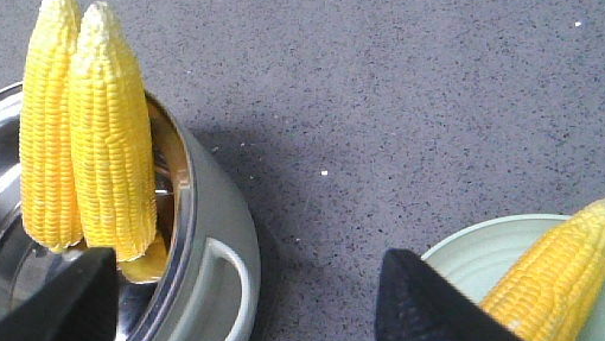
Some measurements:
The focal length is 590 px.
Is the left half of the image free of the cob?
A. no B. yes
B.
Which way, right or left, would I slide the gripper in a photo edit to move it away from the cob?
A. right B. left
B.
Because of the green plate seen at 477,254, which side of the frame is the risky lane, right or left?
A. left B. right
B.
